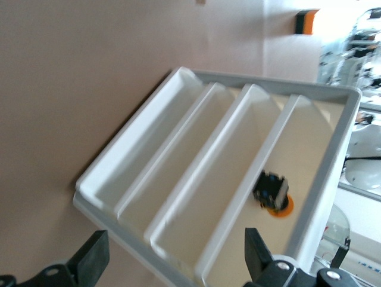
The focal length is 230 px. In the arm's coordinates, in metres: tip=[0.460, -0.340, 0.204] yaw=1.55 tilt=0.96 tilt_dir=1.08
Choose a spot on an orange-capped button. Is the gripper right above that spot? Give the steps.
Orange-capped button: at (288, 207)
Spot straight below the gripper: (45, 150)
Gap right in the image ≈ 0.183 m
Gap up in the image ≈ -0.087 m
Image right, in the arm's axes = (cos(yaw), sin(yaw)) = (cos(1.55), sin(1.55)) = (0.021, 1.000)
Image up, in the arm's axes = (-sin(yaw), cos(yaw)) = (-1.000, 0.021)
Move = gap right · image right + gap up · image up = 0.183 · (0.021, 1.000) + (-0.087) · (-1.000, 0.021) = (0.091, 0.181) m
Target = tip + move = (0.460, -0.340) + (0.091, 0.181) = (0.551, -0.159) m
Distance to move = √(0.091² + 0.181²) = 0.203 m
Lined up (within 0.02 m)? 0.203 ≥ 0.02, so no
